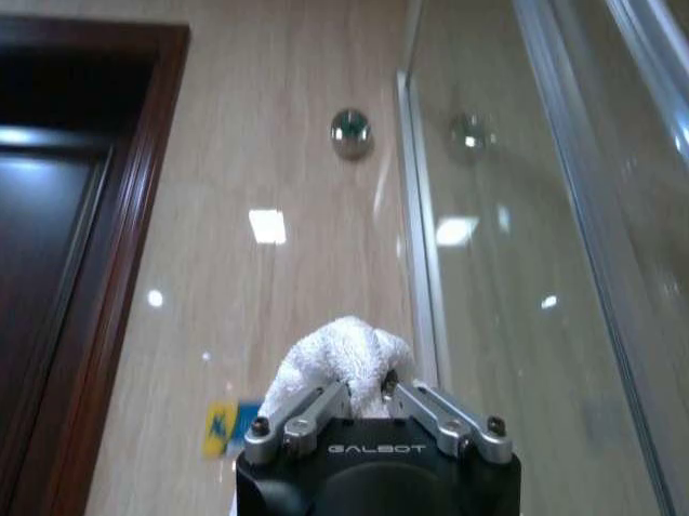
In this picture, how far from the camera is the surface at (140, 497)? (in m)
roughly 0.517 m
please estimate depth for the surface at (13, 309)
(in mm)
roughly 663 mm
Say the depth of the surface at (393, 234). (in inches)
roughly 26.3 in
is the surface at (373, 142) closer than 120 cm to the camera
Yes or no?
yes
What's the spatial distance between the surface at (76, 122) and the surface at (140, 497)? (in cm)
roughly 65.1 cm
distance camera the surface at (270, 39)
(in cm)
roughly 86.2 cm
